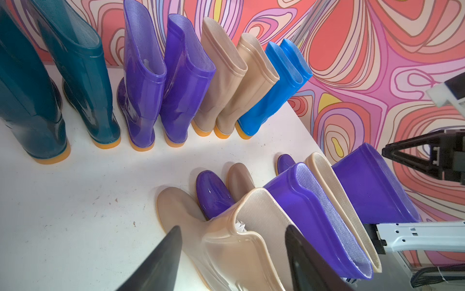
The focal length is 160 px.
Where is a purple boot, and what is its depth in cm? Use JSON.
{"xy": [191, 68], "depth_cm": 27.1}
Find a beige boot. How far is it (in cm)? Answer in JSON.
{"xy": [259, 270], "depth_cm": 17.6}
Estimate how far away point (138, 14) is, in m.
0.272
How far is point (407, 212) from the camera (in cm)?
32.6
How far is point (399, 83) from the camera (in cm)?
56.2
